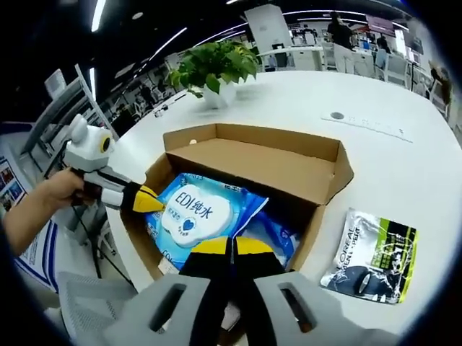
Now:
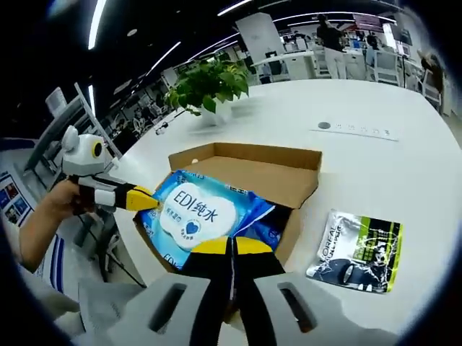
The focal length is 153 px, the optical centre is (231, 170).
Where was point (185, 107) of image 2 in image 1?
[187, 87]
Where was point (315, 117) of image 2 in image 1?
[326, 107]
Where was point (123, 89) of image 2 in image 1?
[125, 72]
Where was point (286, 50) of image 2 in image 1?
[294, 44]
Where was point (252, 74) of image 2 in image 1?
[258, 64]
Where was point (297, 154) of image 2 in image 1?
[312, 141]
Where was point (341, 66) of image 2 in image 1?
[349, 64]
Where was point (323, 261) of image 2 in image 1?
[339, 268]
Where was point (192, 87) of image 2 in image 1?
[196, 66]
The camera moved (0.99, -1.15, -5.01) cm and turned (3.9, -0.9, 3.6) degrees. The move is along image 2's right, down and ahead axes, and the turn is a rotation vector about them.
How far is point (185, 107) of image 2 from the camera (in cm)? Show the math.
Match in image 1: (187, 87)
Lens distortion: too large to triangulate
Depth by eye ≈ 58.4 cm
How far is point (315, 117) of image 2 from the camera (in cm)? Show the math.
Match in image 1: (326, 107)
Lens distortion: too large to triangulate
Depth by eye ≈ 42.3 cm
